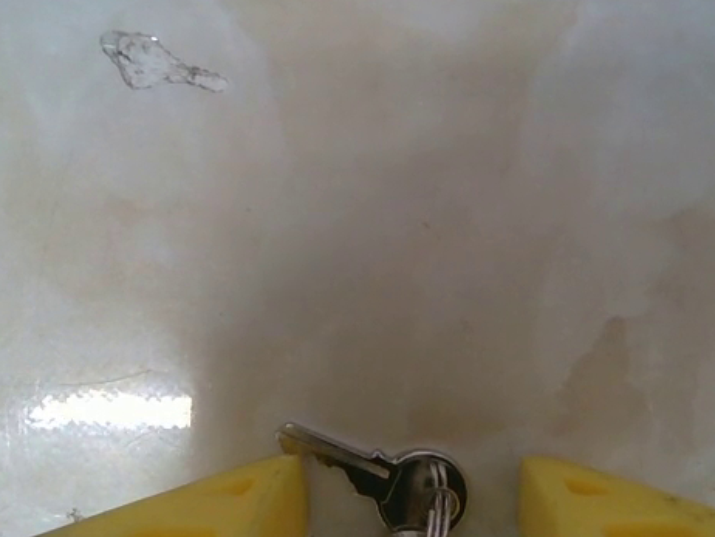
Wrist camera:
Checking: how far is the key at <358, 461> from my camera right now? Use centimetres. Digits only. Answer: 9
